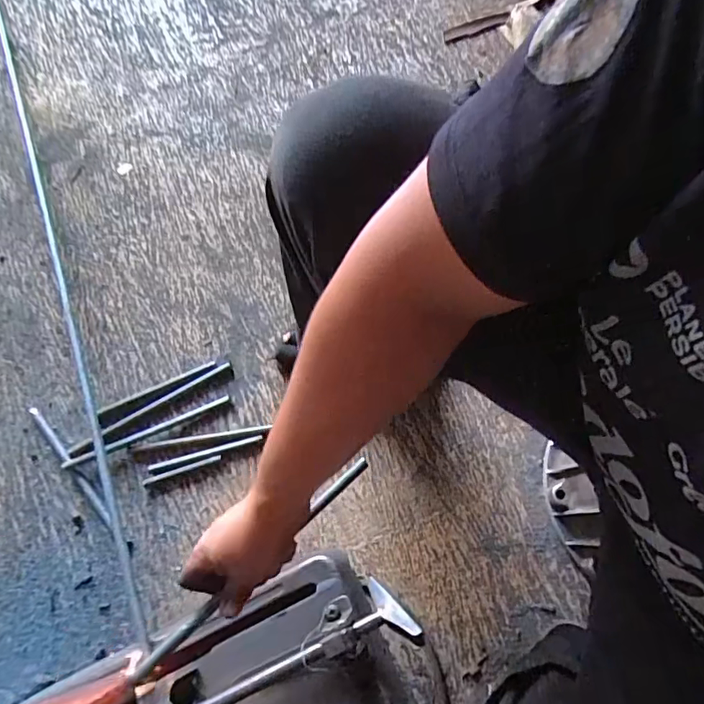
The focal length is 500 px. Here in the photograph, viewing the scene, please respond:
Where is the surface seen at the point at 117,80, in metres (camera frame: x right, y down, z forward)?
(-0.444, -0.527, 1.023)

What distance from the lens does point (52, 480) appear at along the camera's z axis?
767 mm

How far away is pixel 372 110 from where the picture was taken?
1.042 ft

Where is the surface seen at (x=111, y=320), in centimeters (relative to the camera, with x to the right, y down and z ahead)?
(-37.5, -5.1, 84.5)

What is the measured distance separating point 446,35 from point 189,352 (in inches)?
30.88

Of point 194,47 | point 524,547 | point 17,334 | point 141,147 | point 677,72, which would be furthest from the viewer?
point 194,47

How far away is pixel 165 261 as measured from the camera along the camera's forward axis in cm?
86.6

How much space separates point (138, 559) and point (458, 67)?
0.993m

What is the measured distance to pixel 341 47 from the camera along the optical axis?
978 mm

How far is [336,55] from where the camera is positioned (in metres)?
0.981

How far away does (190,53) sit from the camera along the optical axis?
103.7 cm

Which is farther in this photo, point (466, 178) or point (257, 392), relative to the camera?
point (257, 392)

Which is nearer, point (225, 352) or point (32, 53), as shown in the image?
point (225, 352)

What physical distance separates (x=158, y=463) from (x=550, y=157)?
70.7 centimetres

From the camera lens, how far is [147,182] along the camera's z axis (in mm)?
921

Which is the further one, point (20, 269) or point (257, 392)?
point (20, 269)

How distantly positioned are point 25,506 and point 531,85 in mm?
843

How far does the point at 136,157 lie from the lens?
3.105ft

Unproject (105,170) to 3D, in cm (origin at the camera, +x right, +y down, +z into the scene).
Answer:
(-43.3, -32.6, 94.9)

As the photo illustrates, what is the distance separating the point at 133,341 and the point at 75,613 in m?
0.383

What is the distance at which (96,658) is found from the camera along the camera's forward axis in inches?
26.72

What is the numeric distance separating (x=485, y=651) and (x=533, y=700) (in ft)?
0.508

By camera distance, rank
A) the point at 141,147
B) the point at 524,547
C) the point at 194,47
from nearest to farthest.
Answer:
the point at 524,547 < the point at 141,147 < the point at 194,47
